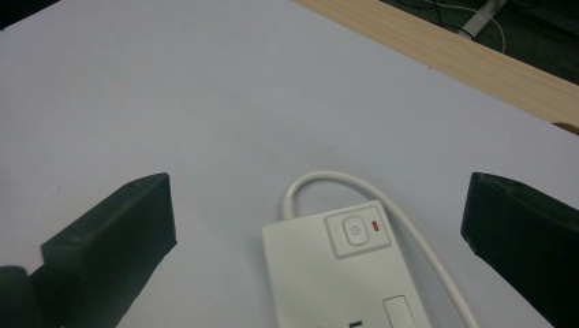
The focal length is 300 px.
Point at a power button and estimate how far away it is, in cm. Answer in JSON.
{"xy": [354, 228], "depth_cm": 19.1}
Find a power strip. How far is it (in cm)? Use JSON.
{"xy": [340, 279], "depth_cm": 17.9}
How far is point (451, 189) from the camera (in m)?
0.233
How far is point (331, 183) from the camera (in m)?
0.235
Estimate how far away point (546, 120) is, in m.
0.283
